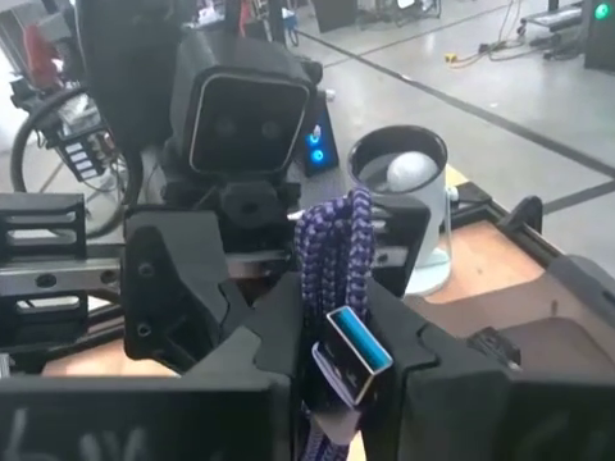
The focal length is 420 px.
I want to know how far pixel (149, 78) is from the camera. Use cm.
19.2

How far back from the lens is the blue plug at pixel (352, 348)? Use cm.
7.3

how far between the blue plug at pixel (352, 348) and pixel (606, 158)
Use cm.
264.5

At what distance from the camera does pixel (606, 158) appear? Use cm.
220.8

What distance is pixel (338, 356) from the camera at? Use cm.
7.6

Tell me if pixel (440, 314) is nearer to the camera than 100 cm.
Yes

